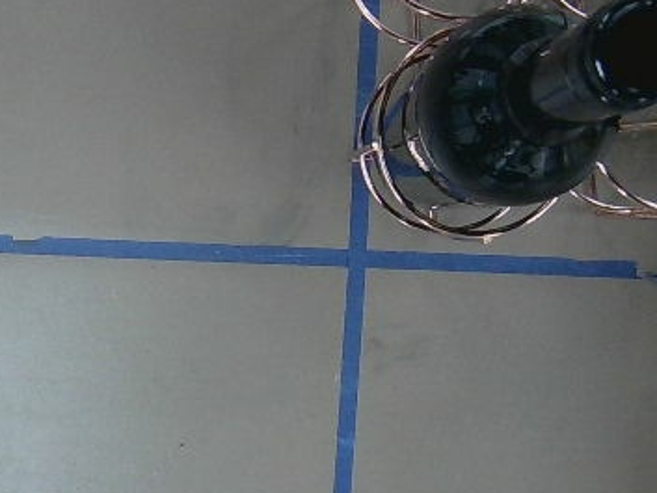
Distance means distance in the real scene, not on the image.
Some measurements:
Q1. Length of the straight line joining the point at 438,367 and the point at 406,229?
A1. roughly 7.9cm

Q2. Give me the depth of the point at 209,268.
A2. roughly 47.3cm

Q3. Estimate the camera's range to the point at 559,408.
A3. roughly 49.1cm

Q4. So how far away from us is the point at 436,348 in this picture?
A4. roughly 48.4cm

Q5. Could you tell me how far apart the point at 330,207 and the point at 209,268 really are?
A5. roughly 7.5cm

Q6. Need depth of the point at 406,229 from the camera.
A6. roughly 48.0cm

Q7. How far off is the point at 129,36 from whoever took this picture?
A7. roughly 46.4cm

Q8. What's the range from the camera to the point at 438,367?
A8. roughly 48.5cm

